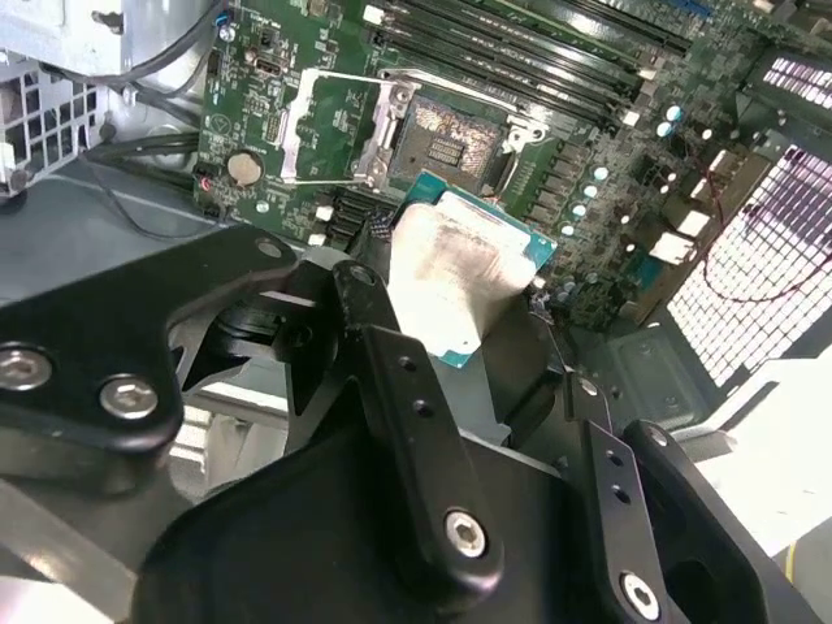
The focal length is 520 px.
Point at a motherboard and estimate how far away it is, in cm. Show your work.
Pixel: (581, 116)
Opposite edges: (198, 165), (741, 165)
Size in pixels = 741 − 198 = 543 px
Real size ≈ 32.1 cm
Depth = focal length × real size ÷ size in pixels = 520 × 32.1 ÷ 543 = 30.7 cm
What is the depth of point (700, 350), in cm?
29.0
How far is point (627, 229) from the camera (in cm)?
33.8
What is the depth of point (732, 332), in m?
0.271
